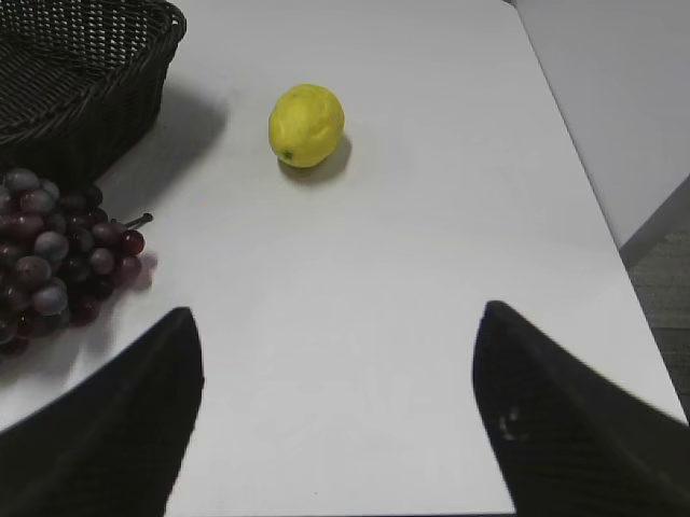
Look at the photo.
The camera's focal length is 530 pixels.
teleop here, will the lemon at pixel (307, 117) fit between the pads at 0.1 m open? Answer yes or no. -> Yes
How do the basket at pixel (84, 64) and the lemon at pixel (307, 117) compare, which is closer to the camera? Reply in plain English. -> The lemon, it seems.
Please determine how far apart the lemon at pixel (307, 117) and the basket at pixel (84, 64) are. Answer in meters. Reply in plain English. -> Just about 0.232 m.
